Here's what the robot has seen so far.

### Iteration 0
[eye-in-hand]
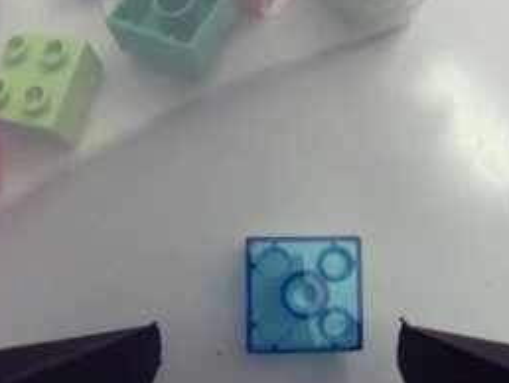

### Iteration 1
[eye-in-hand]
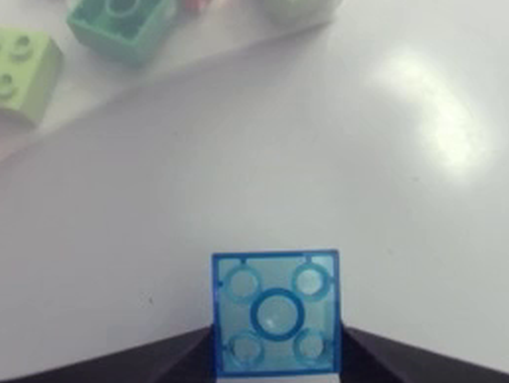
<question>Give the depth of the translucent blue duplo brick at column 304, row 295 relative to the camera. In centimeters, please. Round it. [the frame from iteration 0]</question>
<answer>12 centimetres</answer>
